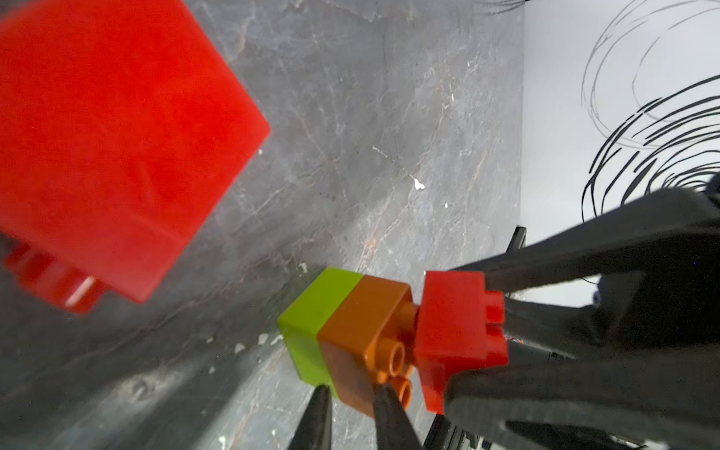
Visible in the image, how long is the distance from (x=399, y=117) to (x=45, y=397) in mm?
168

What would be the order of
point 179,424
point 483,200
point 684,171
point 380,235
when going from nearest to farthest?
point 179,424 < point 380,235 < point 483,200 < point 684,171

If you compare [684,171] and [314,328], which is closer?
[314,328]

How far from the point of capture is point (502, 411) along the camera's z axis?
0.080 meters

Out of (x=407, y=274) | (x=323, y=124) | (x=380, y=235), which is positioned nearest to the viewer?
(x=323, y=124)

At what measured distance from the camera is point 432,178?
220 mm

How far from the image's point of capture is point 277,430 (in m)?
0.114

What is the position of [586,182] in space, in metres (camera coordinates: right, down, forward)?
(0.389, -0.069, 0.540)

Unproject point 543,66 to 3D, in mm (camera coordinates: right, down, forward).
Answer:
(304, -247, 517)

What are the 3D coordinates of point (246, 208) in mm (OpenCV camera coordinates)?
(-36, -5, 95)

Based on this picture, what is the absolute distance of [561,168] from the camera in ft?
1.807

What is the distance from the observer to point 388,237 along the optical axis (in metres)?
0.174

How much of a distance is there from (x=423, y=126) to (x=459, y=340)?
14.5 cm

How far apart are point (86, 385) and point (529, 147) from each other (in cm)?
64.1

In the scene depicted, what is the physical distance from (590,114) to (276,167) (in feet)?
1.919

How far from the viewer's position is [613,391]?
0.069 m

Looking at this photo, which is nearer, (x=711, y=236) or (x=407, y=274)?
(x=711, y=236)

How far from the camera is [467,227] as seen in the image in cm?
30.6

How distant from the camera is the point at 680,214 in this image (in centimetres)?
9.2

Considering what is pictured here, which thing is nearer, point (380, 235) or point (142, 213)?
point (142, 213)

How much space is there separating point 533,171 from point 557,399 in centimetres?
58.7

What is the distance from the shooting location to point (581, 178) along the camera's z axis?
21.32 inches

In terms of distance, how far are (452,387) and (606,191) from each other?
1.971ft
